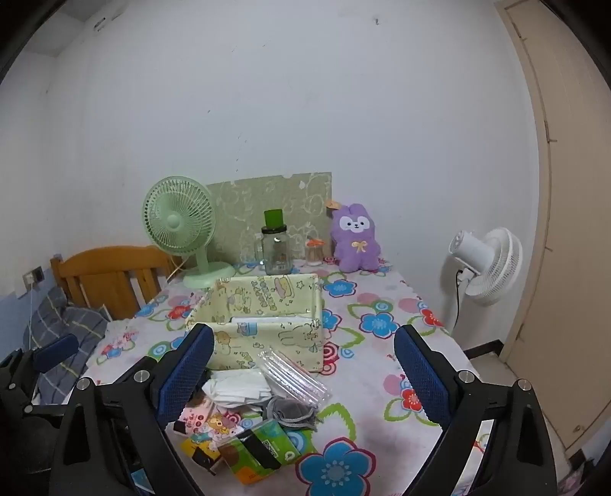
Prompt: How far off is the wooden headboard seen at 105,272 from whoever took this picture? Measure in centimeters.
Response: 76.5 centimeters

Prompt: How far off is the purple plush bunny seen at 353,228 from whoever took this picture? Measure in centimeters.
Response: 66.3 centimeters

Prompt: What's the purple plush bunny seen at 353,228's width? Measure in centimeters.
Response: 11.6 centimeters

